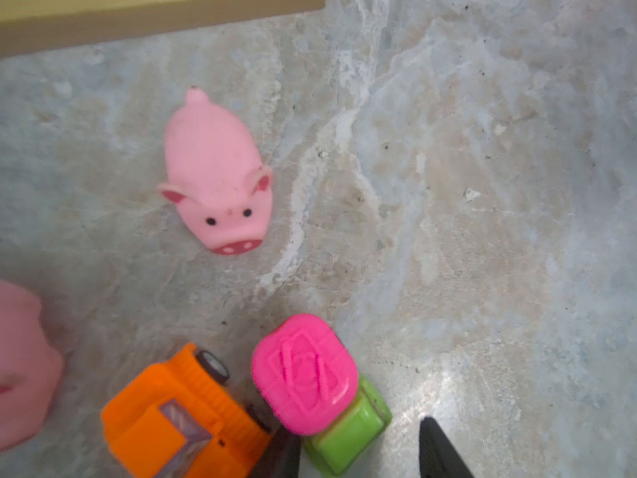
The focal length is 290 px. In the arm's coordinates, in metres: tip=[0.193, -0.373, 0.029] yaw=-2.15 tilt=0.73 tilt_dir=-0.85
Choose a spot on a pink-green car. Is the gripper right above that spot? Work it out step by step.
Pink-green car: pixel (310, 382)
Where the gripper would land: (357, 434)
Error right in the image ≈ -0.016 m
Error up in the image ≈ 0.018 m
Image right, in the arm's axes = (cos(yaw), sin(yaw)) = (cos(-2.15), sin(-2.15)) = (-0.547, -0.837)
Image up, in the arm's axes = (-sin(yaw), cos(yaw)) = (0.837, -0.547)
Move = error right × image right + error up × image up = -0.016 × (-0.547, -0.837) + 0.018 × (0.837, -0.547) = (0.024, 0.004) m
New position = tip + move = (0.193, -0.373) + (0.024, 0.004) = (0.217, -0.369) m
Distance to move = √(0.024² + 0.004²) = 0.024 m
Lined up (within 0.02 m)? 0.024 ≥ 0.02, so no
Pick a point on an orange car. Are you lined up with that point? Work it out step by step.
Orange car: pixel (176, 419)
Where the gripper would land: (357, 434)
Error right in the image ≈ -0.050 m
Error up in the image ≈ 0.010 m
Image right, in the arm's axes = (cos(yaw), sin(yaw)) = (cos(-2.15), sin(-2.15)) = (-0.547, -0.837)
Image up, in the arm's axes = (-sin(yaw), cos(yaw)) = (0.837, -0.547)
Move = error right × image right + error up × image up = -0.050 × (-0.547, -0.837) + 0.010 × (0.837, -0.547) = (0.036, 0.036) m
New position = tip + move = (0.193, -0.373) + (0.036, 0.036) = (0.229, -0.337) m
Distance to move = √(0.036² + 0.036²) = 0.051 m
Lined up (within 0.02 m)? 0.051 ≥ 0.02, so no
